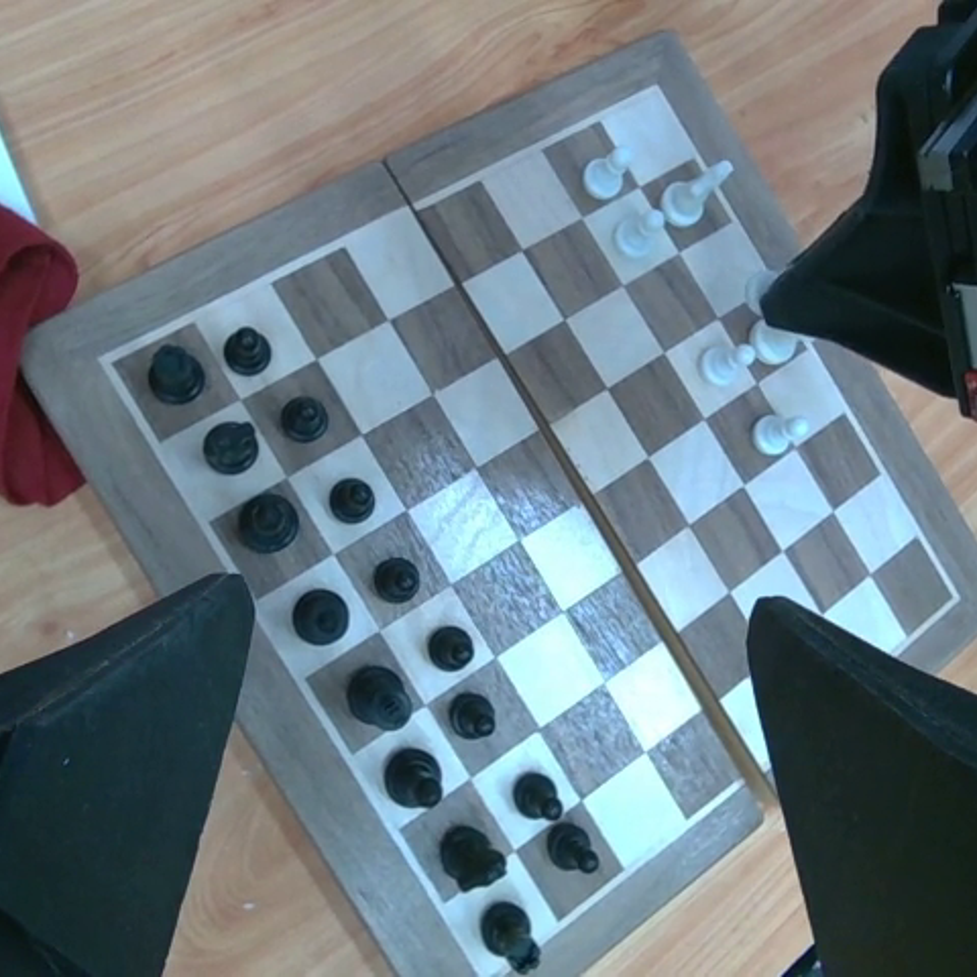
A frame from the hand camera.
Q: Is the chessboard @ (391, 418) less than 10 cm away from the gripper tips or not? (Y/N)
A: N
